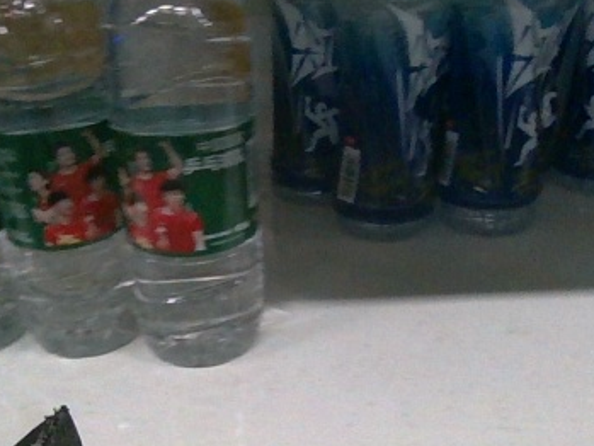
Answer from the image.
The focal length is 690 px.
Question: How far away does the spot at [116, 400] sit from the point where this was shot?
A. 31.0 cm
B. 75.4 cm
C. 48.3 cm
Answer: A. 31.0 cm

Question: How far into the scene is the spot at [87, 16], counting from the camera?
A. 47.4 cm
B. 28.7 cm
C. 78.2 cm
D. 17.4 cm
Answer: B. 28.7 cm

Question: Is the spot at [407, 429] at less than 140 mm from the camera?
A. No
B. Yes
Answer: A. No

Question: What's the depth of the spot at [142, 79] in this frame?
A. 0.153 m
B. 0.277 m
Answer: B. 0.277 m

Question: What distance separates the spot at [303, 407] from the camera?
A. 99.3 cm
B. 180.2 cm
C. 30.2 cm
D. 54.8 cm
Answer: C. 30.2 cm

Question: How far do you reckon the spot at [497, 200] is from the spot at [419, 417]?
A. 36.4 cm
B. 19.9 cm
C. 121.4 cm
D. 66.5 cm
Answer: B. 19.9 cm

